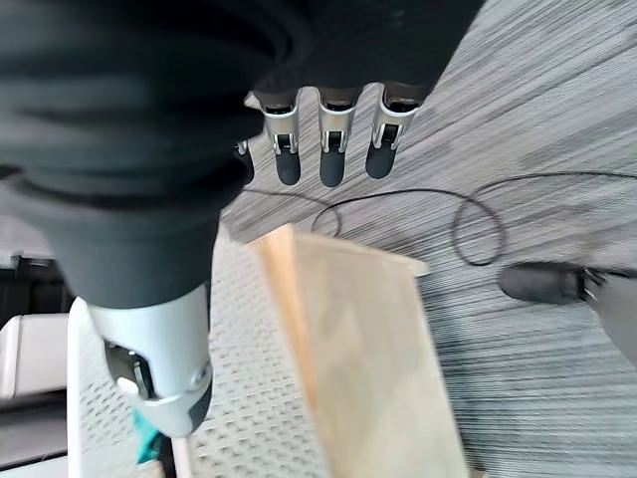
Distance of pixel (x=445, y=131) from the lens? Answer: 64.1 centimetres.
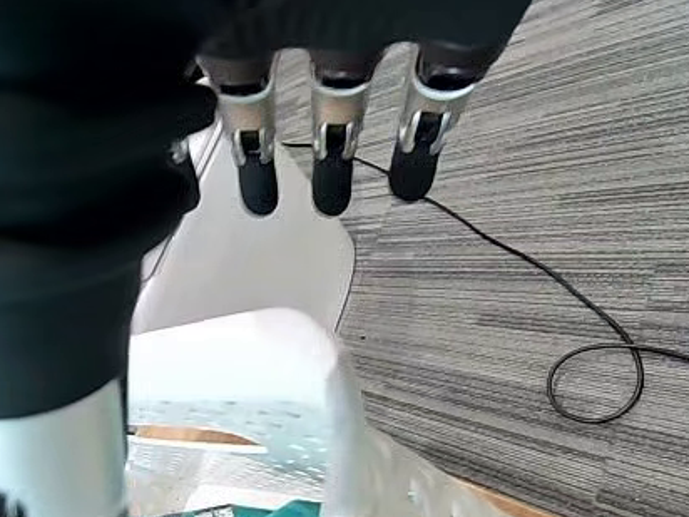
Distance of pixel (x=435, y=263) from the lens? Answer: 79.9 centimetres.
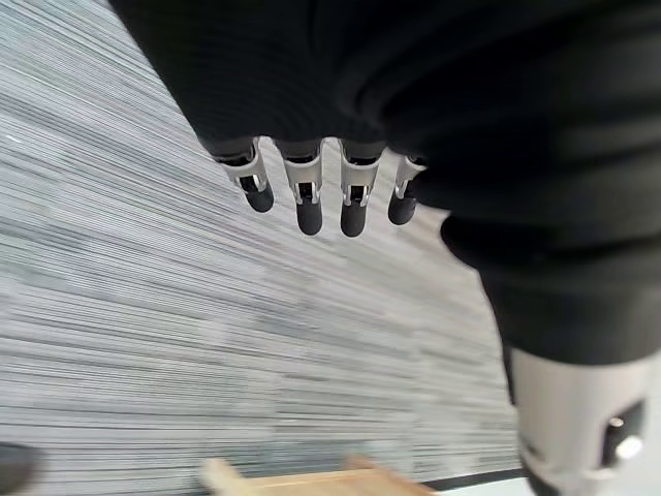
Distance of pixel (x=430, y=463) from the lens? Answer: 87.2 centimetres.
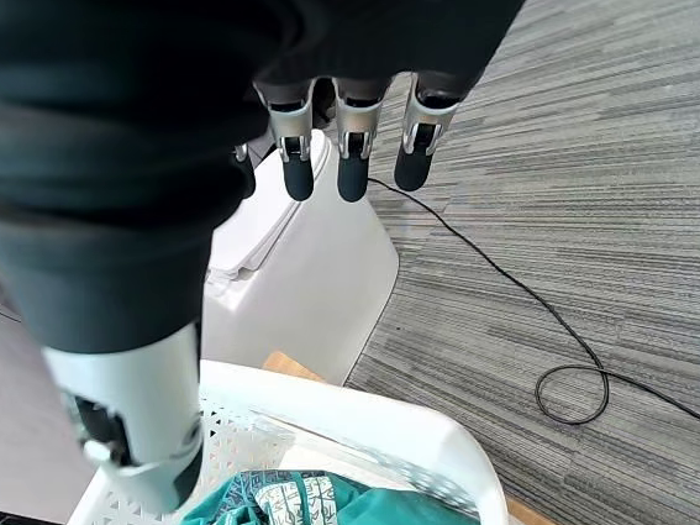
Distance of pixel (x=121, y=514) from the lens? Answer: 23.3 centimetres.
